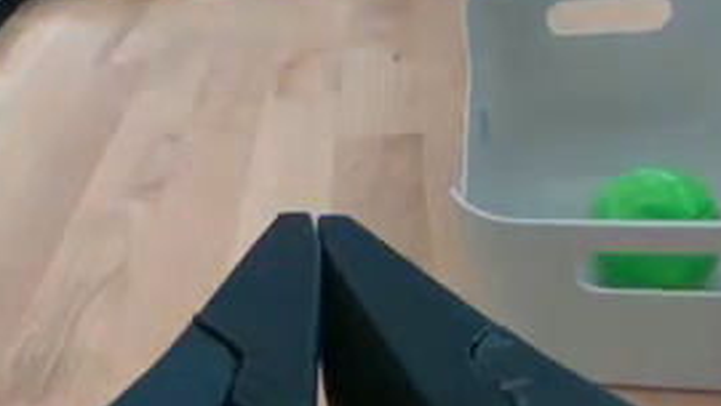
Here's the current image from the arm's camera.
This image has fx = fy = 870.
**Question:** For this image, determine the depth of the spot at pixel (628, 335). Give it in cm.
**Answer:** About 30.7 centimetres.

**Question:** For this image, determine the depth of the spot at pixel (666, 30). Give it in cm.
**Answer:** About 43.9 centimetres.

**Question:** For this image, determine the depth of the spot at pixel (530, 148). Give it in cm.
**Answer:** About 45.7 centimetres.

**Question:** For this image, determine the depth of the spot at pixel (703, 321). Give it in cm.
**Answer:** About 30.0 centimetres.

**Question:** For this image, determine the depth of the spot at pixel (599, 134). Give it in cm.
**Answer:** About 45.8 centimetres.

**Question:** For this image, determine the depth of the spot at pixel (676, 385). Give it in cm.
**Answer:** About 32.3 centimetres.

